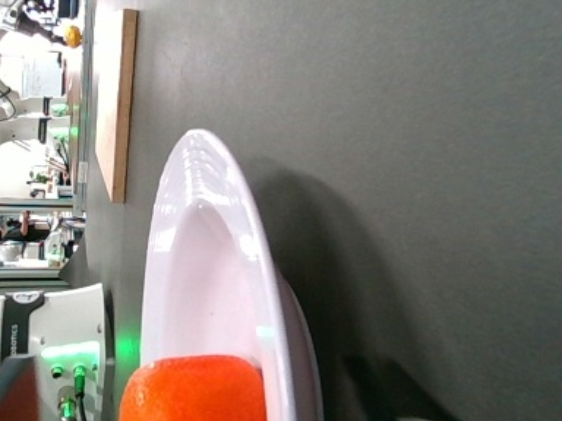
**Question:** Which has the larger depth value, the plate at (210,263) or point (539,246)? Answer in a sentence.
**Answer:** When the plate at (210,263) and point (539,246) are compared by camera distance, the farther is the plate at (210,263).

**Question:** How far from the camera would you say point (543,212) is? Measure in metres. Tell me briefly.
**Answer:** In camera coordinates, point (543,212) has a depth of 0.115 m.

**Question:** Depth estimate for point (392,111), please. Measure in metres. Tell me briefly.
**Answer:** Point (392,111) is at a depth of 0.161 m.

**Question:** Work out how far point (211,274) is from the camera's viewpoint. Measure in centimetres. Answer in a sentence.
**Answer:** From the viewpoint of this photo, point (211,274) is 27.8 cm away.

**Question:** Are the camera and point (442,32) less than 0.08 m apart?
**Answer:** Nope.

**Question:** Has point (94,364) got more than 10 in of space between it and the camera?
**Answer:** Yep.

